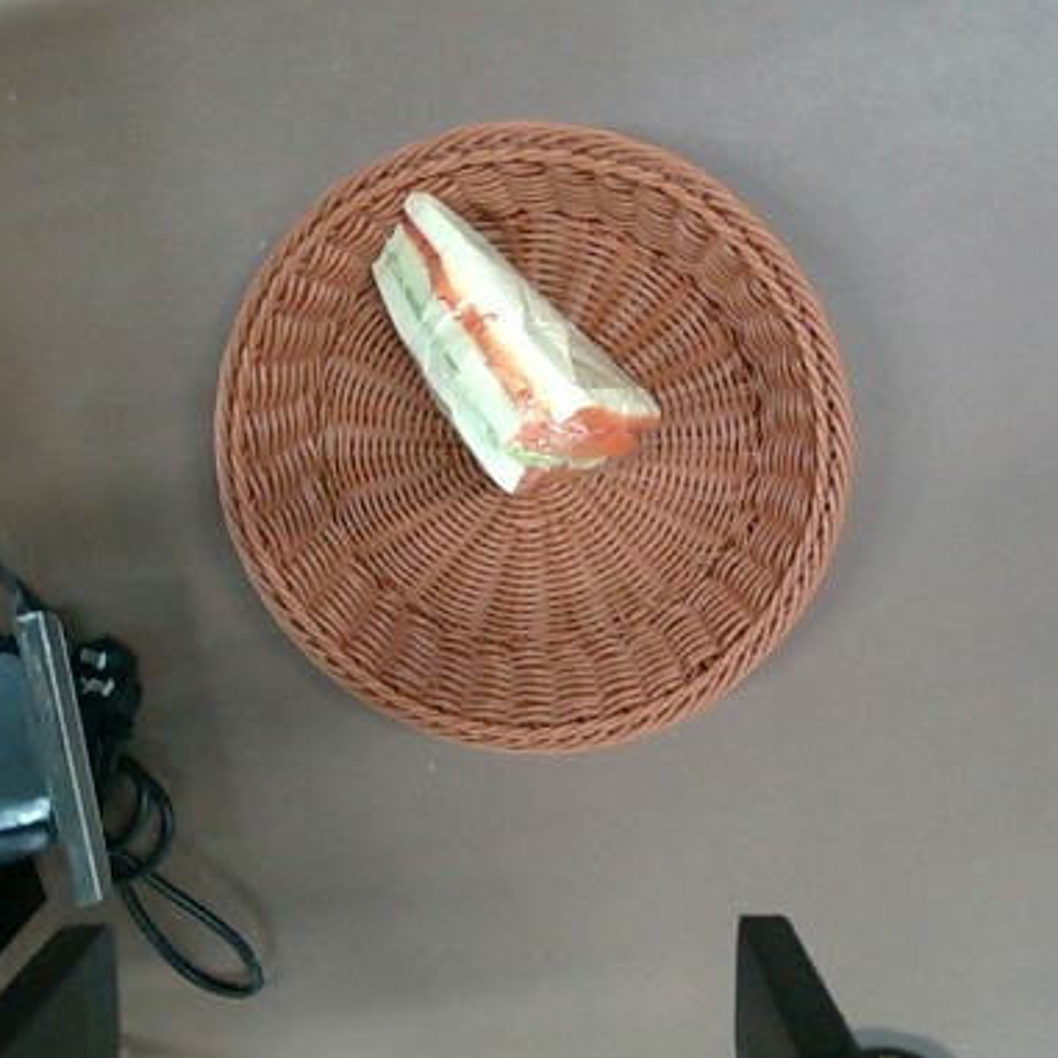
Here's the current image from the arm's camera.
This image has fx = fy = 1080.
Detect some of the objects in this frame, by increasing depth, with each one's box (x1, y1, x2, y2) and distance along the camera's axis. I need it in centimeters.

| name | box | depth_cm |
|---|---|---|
| wrapped sandwich | [375, 192, 661, 494] | 42.2 |
| brown wicker basket | [217, 122, 853, 750] | 55.3 |

